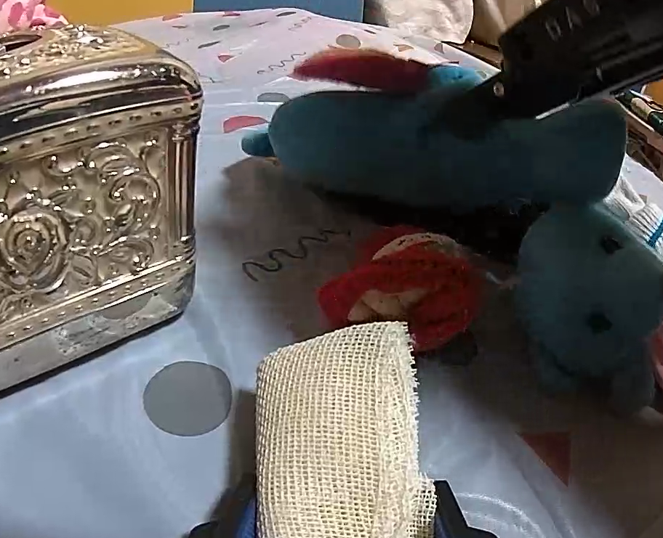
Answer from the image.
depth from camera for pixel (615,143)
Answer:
5.9 in
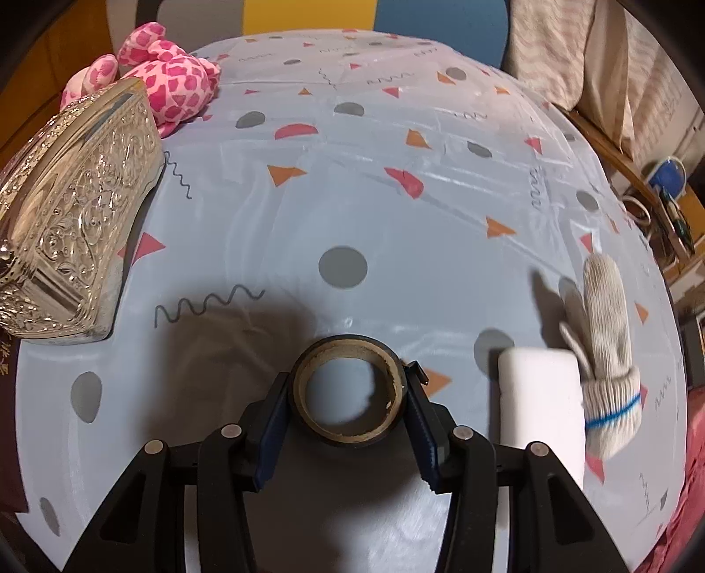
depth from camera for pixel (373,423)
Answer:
4.6 in
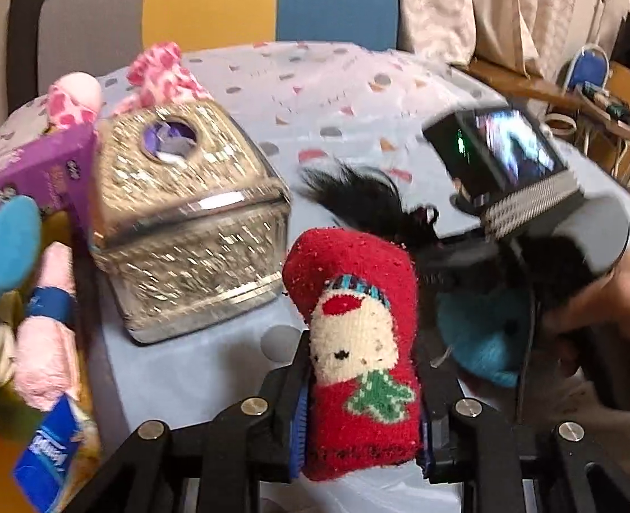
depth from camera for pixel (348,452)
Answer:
2.6 in
